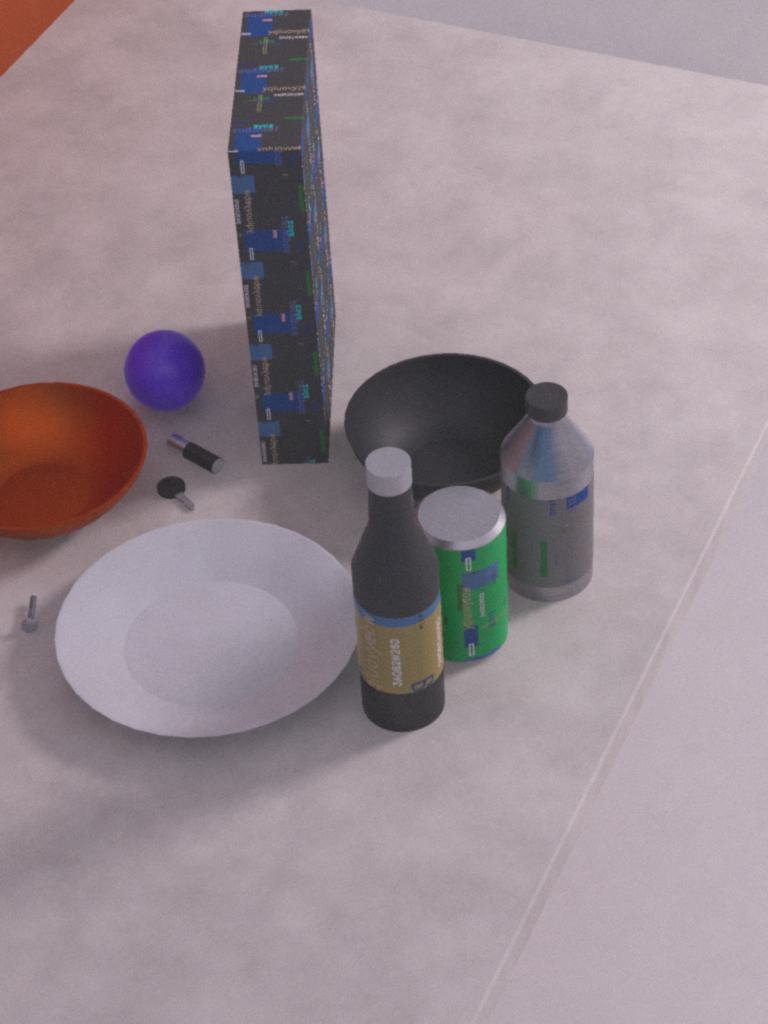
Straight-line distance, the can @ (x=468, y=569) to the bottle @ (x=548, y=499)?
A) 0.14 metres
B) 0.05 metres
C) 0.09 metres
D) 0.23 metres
C)
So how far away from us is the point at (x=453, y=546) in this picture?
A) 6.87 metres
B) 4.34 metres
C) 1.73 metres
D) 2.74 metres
C)
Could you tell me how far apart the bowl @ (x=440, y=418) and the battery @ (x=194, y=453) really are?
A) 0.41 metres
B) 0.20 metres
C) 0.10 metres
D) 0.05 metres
B)
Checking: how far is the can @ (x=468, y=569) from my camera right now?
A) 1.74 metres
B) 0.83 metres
A)
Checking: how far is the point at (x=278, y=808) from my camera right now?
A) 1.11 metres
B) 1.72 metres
B)
